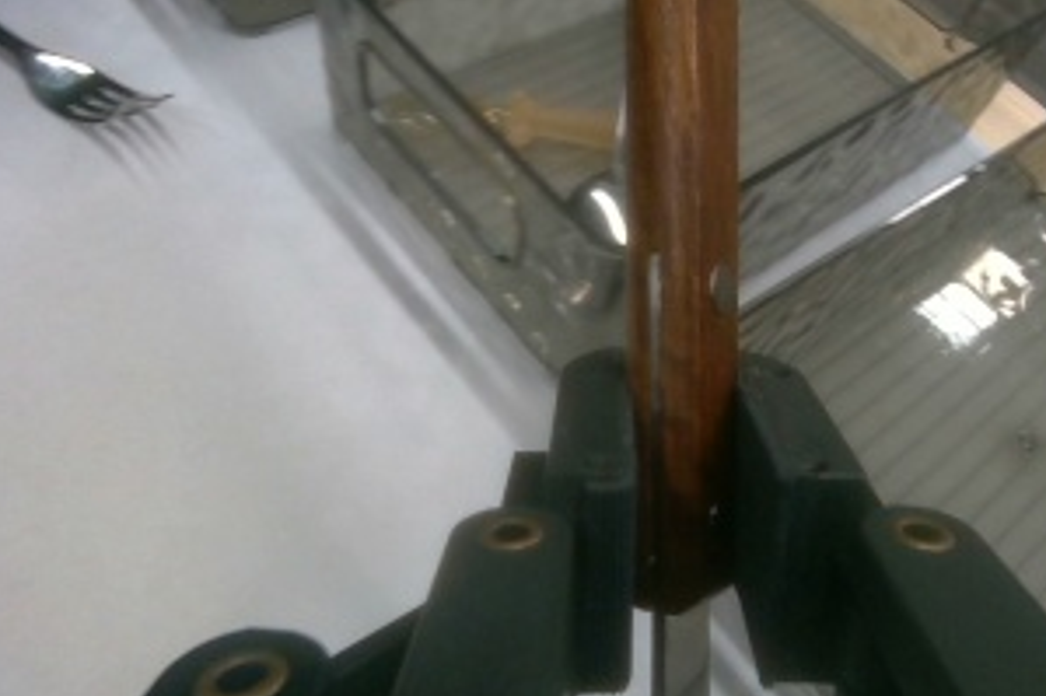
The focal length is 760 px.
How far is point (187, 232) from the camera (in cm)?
25.6
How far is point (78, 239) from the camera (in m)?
0.247
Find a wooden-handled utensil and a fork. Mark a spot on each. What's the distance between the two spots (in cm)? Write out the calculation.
Wooden-handled utensil: pixel (680, 204), depth ≈ 8.5 cm
Fork: pixel (61, 78), depth ≈ 27.6 cm
Gap across the image ≈ 22.5 cm
Depth gap = 27.6 - 8.5 = 19.1 cm
Straight-line distance = √(gap across the image² + depth gap²) = √(22.5² + 19.1²) = 29.5 cm
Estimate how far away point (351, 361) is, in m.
0.244
